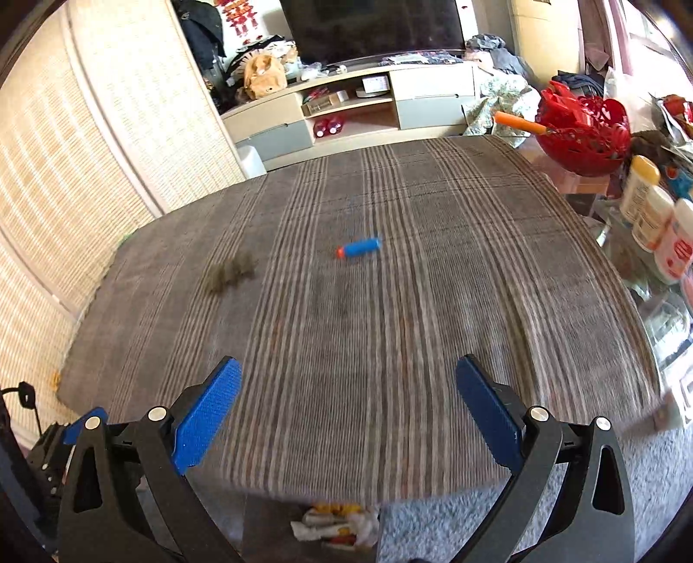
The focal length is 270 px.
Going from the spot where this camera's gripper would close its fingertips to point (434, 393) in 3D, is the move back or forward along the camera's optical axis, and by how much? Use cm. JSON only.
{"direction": "forward", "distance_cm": 5.3}

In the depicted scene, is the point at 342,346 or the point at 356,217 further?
the point at 356,217

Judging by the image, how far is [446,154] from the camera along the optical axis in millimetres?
395

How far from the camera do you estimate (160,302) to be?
13.26 inches

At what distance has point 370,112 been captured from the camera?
144.2 cm

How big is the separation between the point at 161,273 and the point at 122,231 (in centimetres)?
46.7

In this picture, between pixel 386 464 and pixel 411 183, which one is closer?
pixel 386 464

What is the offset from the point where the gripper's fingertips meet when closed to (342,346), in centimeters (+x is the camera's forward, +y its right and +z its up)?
(9.8, -0.4, -1.6)

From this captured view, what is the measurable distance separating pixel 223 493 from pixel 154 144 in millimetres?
944

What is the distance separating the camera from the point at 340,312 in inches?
9.85

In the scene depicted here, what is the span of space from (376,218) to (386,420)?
236 millimetres

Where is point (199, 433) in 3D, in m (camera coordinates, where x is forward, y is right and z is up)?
(0.070, -0.049, -0.050)

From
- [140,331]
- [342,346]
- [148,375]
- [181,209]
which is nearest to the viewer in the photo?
[342,346]

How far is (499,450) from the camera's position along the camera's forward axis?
64 mm

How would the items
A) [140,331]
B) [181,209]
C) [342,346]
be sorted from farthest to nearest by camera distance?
[181,209] → [140,331] → [342,346]

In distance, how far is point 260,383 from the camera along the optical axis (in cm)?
22.1

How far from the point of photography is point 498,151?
37.4 cm

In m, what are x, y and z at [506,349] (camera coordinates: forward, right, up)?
(0.185, 0.129, -0.052)

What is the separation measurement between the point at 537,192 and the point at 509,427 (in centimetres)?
35.8

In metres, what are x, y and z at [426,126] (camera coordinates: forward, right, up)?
(1.251, 0.445, 0.882)

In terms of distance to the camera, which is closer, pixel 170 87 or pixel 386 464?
pixel 386 464

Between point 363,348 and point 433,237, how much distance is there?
146mm

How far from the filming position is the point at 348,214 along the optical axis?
344mm

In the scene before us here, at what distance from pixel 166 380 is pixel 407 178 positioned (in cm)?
42.3

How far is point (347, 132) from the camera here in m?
1.378

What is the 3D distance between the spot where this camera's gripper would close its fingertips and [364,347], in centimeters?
9.4

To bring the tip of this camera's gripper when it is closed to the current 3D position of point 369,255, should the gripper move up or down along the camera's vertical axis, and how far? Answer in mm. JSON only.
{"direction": "up", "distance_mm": 68}
